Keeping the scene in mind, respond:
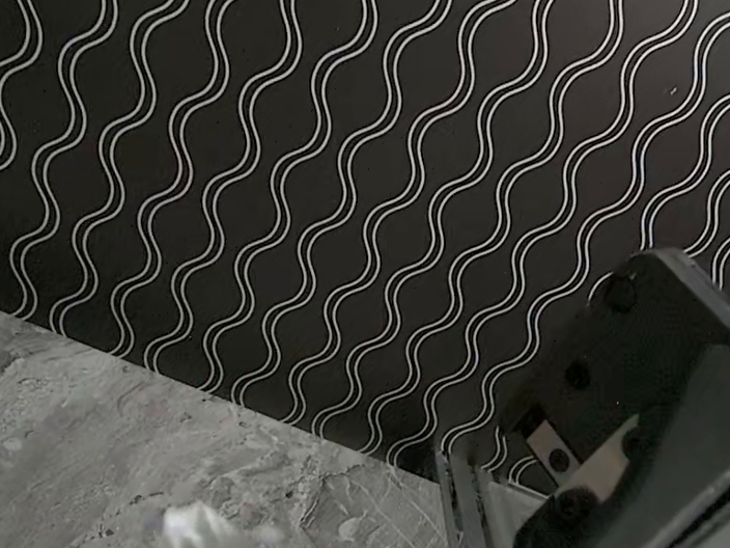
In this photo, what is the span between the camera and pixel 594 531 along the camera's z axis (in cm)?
10.1

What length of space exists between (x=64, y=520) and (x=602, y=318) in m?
0.385

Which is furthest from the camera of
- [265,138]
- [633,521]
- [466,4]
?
[265,138]

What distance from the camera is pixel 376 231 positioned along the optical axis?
0.593 m

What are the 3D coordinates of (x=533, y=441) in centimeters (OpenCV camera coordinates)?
(4.4, 4.1, 17.3)

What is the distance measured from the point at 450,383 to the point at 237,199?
0.805 ft

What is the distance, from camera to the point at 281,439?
1.922 feet

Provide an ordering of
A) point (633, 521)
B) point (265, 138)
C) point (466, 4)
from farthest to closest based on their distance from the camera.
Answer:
point (265, 138), point (466, 4), point (633, 521)

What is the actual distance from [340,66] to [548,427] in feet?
1.372

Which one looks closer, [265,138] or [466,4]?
[466,4]

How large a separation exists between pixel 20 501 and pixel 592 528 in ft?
1.354

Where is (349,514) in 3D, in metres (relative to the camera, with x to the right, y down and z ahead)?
(-0.010, 0.181, 0.546)

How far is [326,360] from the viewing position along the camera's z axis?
2.115 ft

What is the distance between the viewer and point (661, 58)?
53.2cm

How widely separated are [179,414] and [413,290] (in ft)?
0.705

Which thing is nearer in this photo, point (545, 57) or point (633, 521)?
point (633, 521)

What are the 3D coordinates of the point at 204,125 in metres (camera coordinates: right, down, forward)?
(-0.118, -0.103, 0.564)

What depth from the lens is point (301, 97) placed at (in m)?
0.553

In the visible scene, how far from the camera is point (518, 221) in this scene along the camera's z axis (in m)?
0.585

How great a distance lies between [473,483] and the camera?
0.665m

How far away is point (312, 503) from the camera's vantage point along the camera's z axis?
53.7 cm

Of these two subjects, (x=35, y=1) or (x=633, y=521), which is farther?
(x=35, y=1)

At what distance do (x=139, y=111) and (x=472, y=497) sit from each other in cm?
41.8
